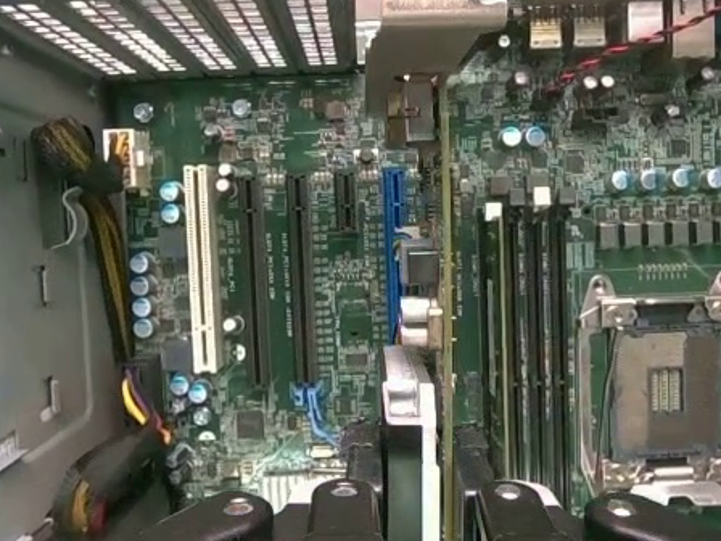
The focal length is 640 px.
What depth would a depth sensor at the camera report for the gpu at pixel (x=411, y=414)?
0.139 metres
Quick check: how far is the spot at pixel (x=61, y=340) from the spot at pixel (x=274, y=309)?
0.084 metres
What's the straight distance from the gpu at pixel (x=411, y=414) over to the spot at pixel (x=686, y=169)?
0.197 metres
Could you estimate how far the spot at pixel (x=267, y=450) is from the camera?
0.279 metres
depth from camera for the spot at pixel (x=686, y=169)
0.267 metres
